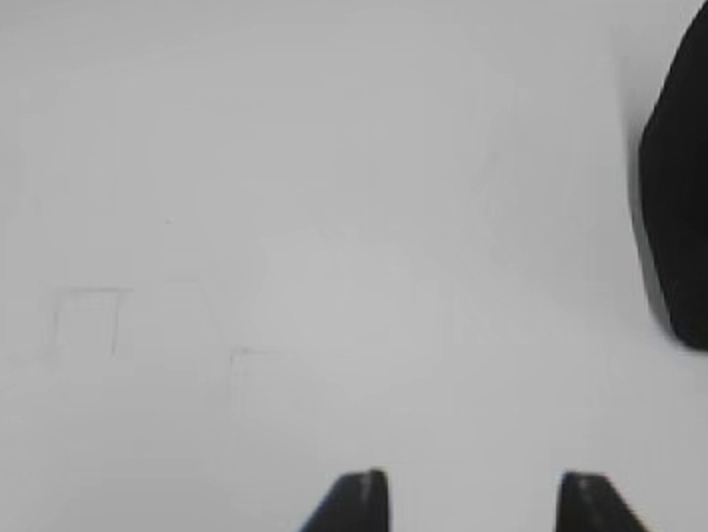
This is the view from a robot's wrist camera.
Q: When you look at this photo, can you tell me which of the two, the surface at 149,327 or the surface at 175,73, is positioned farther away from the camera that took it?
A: the surface at 175,73
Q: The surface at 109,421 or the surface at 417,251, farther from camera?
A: the surface at 417,251
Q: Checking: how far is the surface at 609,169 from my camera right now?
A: approx. 477 millimetres
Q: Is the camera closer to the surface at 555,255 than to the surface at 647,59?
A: yep
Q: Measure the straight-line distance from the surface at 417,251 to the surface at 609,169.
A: approx. 114 millimetres
